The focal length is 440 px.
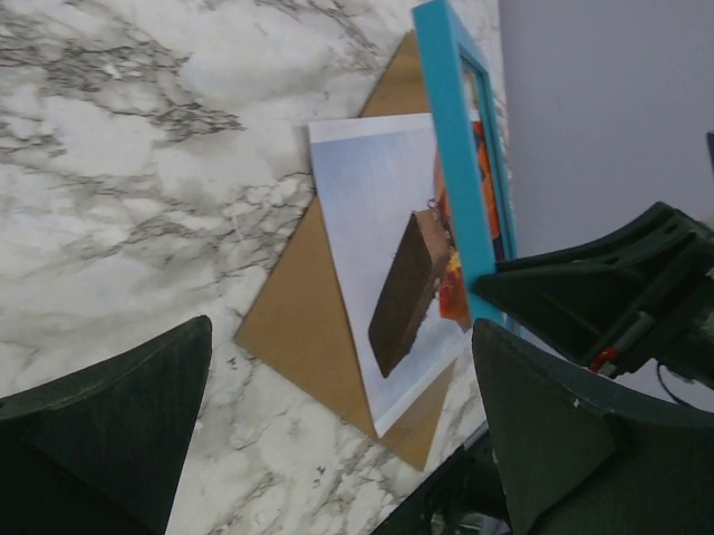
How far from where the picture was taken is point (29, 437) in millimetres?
67

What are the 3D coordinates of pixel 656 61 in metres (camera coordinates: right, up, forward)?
(0.434, 0.310, 0.634)

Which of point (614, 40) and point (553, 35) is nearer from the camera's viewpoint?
point (614, 40)

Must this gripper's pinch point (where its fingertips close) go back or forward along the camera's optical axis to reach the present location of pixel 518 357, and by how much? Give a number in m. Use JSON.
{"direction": "back", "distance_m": 0.042}

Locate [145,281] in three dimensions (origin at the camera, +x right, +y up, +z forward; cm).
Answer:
(-12.9, -0.5, 26.1)

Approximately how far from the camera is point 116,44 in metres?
0.25

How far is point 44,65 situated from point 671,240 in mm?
339

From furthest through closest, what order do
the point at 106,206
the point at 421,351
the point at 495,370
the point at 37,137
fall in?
the point at 421,351 > the point at 106,206 > the point at 37,137 > the point at 495,370

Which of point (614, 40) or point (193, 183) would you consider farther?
point (614, 40)

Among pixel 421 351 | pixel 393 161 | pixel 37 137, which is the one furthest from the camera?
pixel 421 351

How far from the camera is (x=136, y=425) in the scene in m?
0.10

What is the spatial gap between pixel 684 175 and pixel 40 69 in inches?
29.85

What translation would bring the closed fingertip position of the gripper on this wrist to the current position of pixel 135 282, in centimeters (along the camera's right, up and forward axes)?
(-12.6, 1.3, 10.8)

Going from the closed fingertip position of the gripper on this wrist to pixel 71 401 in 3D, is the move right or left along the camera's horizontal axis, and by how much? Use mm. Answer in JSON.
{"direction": "left", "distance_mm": 46}

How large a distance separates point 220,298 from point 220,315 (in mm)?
12

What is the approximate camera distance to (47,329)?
0.22m

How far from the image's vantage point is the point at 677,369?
0.830ft

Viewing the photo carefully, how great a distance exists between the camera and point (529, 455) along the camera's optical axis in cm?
10.0

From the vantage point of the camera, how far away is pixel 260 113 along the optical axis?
0.33m

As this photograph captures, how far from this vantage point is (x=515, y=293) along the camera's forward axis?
0.28 meters

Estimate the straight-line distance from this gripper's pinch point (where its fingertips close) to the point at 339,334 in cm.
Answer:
24.3

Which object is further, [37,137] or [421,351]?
[421,351]

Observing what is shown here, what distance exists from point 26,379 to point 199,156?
6.39 inches

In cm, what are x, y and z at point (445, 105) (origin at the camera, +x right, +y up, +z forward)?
(5.0, 9.8, 25.6)

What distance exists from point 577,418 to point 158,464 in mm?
98

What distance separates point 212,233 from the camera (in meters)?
0.30

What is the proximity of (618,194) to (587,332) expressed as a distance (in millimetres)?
523
